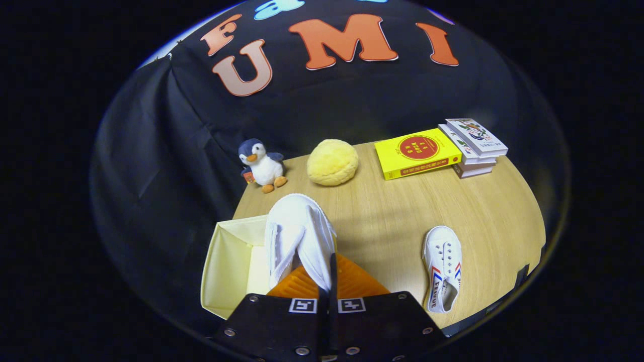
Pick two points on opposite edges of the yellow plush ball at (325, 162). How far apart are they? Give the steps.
Real size ≈ 15.3 cm
Opposite edges: (307, 162), (358, 162)
Apparent size = 358 - 307 = 51 px
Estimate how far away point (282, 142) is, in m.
0.772
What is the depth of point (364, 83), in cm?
48.6
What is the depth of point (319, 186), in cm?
54.0
